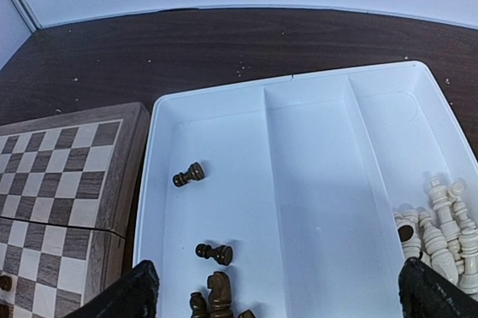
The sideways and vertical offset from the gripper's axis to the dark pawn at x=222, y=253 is 4.1 cm to the left and 7.9 cm down.
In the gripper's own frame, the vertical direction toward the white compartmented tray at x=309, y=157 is down.
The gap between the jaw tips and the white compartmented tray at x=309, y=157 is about 16.7 cm.
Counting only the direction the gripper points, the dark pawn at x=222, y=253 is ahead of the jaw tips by 8.0 cm.
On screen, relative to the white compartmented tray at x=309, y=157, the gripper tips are lower.
